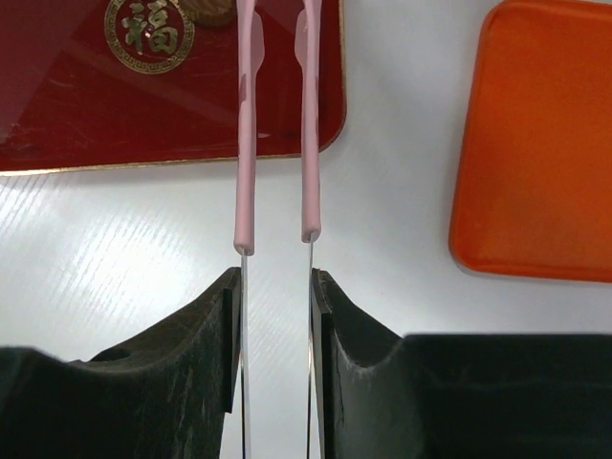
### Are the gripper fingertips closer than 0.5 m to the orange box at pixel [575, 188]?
Yep

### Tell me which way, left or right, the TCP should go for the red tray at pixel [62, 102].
Left, no doubt.

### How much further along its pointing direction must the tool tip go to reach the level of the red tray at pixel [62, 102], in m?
Roughly 0.15 m.

